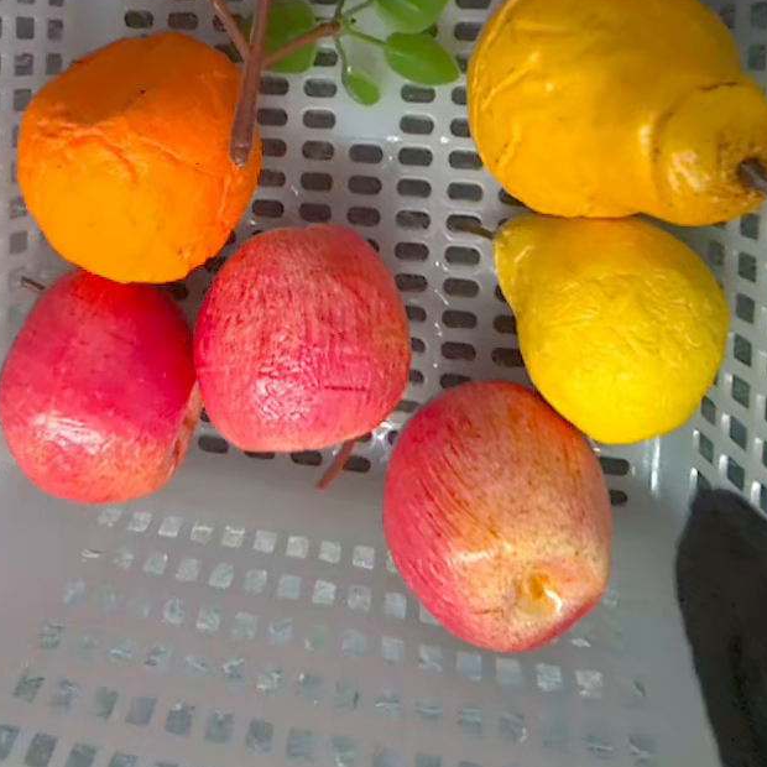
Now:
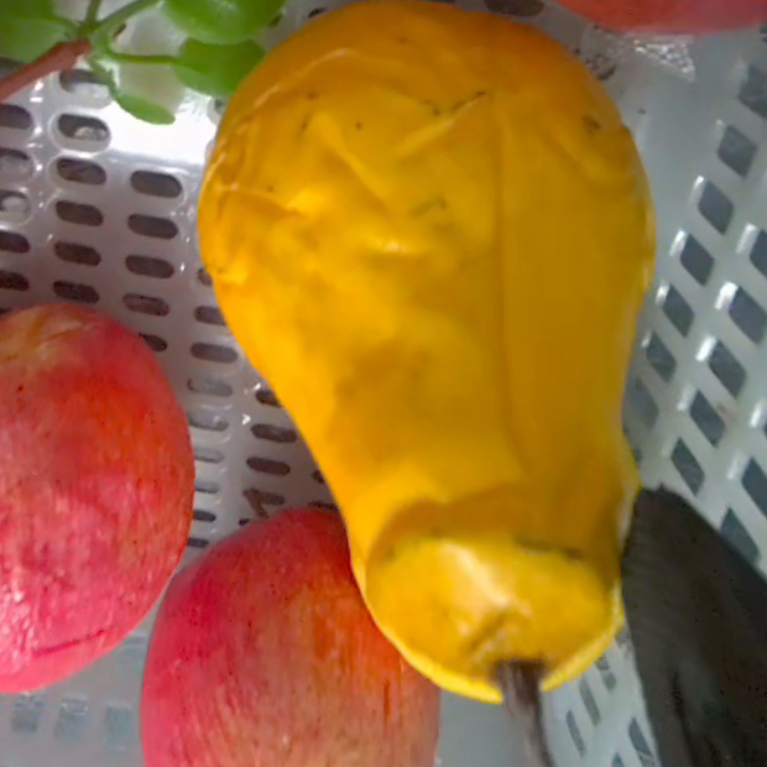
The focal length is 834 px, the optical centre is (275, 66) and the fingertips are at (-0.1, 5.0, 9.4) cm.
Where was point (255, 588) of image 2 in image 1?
[460, 399]
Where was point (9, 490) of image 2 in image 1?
[305, 276]
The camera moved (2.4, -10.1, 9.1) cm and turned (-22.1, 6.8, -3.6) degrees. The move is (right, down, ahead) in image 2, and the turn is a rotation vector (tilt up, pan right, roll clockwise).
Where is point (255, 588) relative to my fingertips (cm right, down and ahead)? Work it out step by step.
Match in image 1: (460, 399)
Lens distortion: small
With the camera's turn undone = (460, 399) rotated by (22.1, -6.8, 3.6) degrees = (338, 65)
Disparity in y = 65 - 588 = -523 px
Pixels from centre = 65 - 66 = -1 px
Depth = (focal length · move down - pixels from centre · move ahead) / disparity = (834 · (-10.1) - (-1) · 9.1) / (-523) = (-8423.4 - (-9.1)) / (-523) = -8414.3 / (-523) = 16.1 cm
Right of the camera ≈ -0.4 cm
Down from the camera ≈ 9.5 cm
From the fingertips = (right, down, depth) - fingertips = (-0.4, 9.5, 16.1) - (-0.1, 5.0, 9.4) = (-0.3, 4.5, 6.7) cm
Would the fingertips close on that exact spot? no
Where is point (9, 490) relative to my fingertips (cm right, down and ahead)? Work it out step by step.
Match in image 1: (305, 276)
Lens distortion: small
With the camera's turn undone = (305, 276) rotated by (22.1, -6.8, 3.6) degrees = (202, -52)
Disparity in y = -52 - 490 = -542 px
Pixels from centre = -52 - 66 = -118 px
Depth = (focal length · move down - pixels from centre · move ahead) / disparity = (834 · (-10.1) - (-118) · 9.1) / (-542) = (-8423.4 - (-1073.8)) / (-542) = -7349.6 / (-542) = 13.6 cm
Right of the camera ≈ -4.4 cm
Down from the camera ≈ 6.5 cm
From the fingertips = (right, down, depth) - fingertips = (-4.4, 6.5, 13.6) - (-0.1, 5.0, 9.4) = (-4.3, 1.5, 4.2) cm
Would the fingertips close on that exact spot? no
